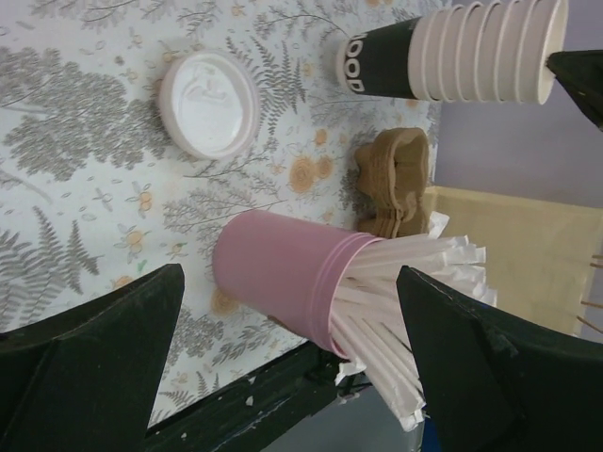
Sideways direction for the dark paper cup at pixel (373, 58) to reach alignment with the gripper, in image terms: left.
direction to move the dark paper cup to reach the round white lid, left or right: left
